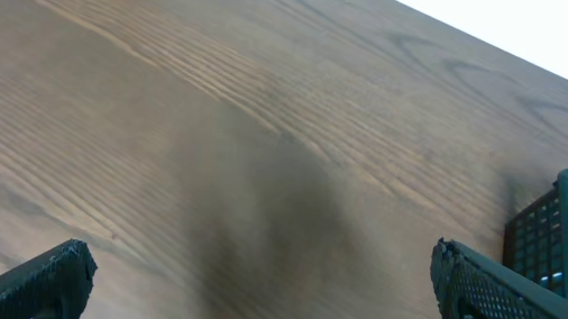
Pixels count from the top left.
1. Does the end effector need a leftward or rightward shift to align with the black basket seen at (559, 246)?
Right.
2. What forward distance along the tool axis separates the fingertips from the black basket (cm)? Write numbers in words.
Fifteen centimetres.
